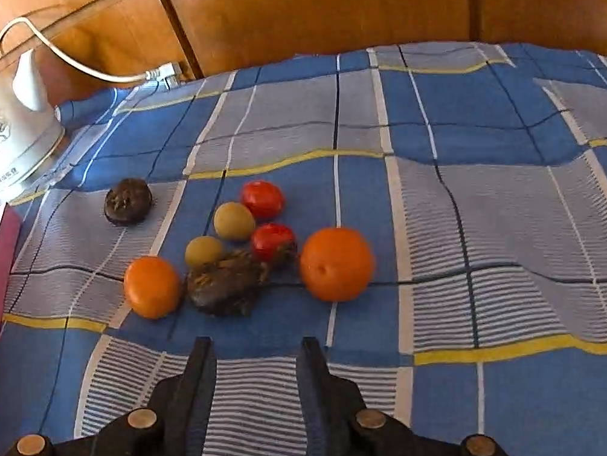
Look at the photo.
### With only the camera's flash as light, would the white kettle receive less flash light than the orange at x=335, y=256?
yes

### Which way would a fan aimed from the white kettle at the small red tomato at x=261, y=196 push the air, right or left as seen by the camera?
right

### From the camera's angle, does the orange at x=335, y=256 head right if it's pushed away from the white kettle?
yes

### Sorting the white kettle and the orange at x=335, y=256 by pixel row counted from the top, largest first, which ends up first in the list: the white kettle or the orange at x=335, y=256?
the orange

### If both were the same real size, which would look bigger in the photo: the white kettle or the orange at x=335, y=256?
the orange

